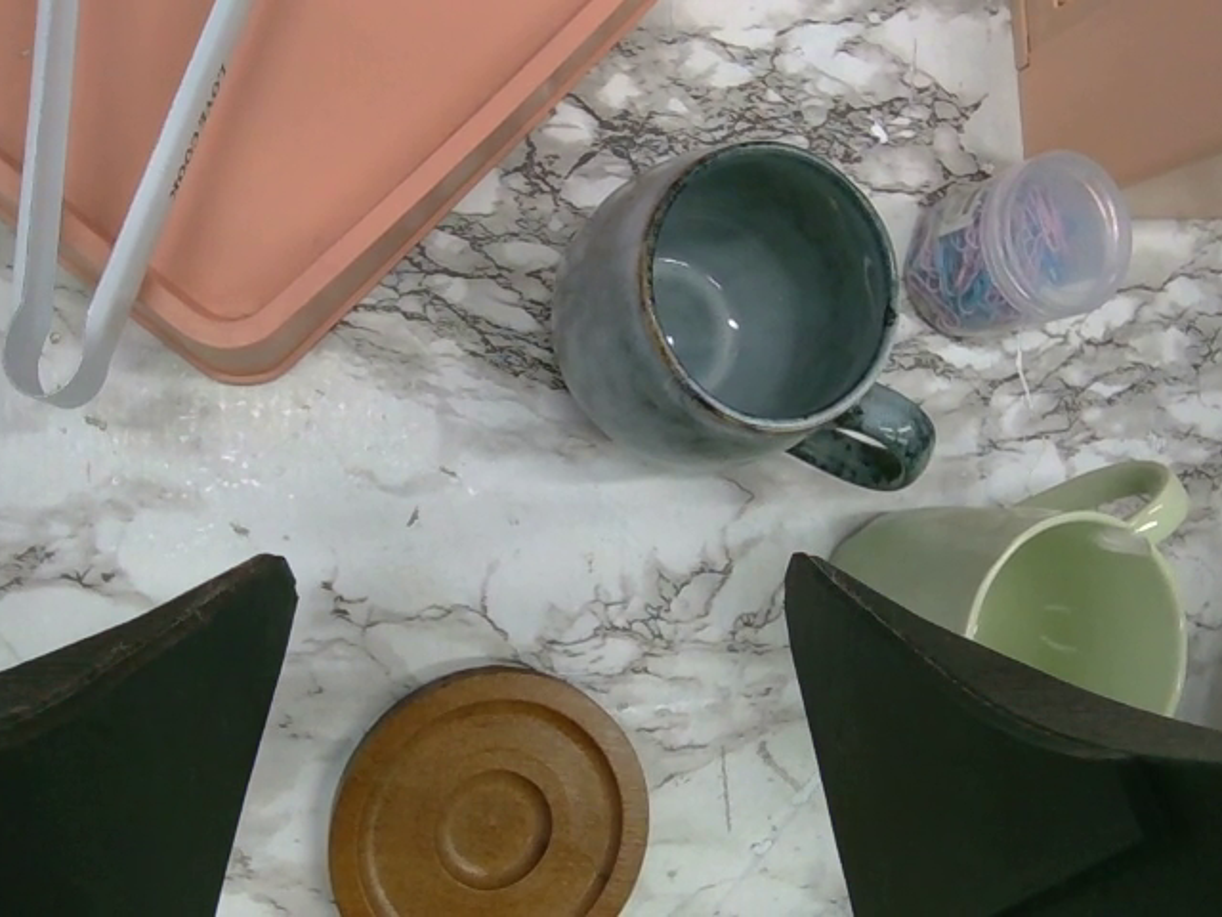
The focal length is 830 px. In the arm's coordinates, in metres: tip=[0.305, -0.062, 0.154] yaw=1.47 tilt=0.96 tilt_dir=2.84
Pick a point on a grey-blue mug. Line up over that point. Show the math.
Grey-blue mug: at (734, 287)
Where the gripper would land: (439, 547)
Offset right in the image ≈ 0.103 m
Offset up in the image ≈ 0.093 m
Image right, in the arm's axes = (cos(yaw), sin(yaw)) = (cos(1.47), sin(1.47)) = (0.101, 0.995)
Image up, in the arm's axes = (-sin(yaw), cos(yaw)) = (-0.995, 0.101)
Move = offset right × image right + offset up × image up = 0.103 × (0.101, 0.995) + 0.093 × (-0.995, 0.101) = (-0.082, 0.112) m
Goal = tip + move = (0.305, -0.062) + (-0.082, 0.112) = (0.223, 0.050) m
Distance to move = √((-0.082)² + 0.112²) = 0.139 m
Lined up before moving (within 0.02 m)? 0.139 ≥ 0.02, so no
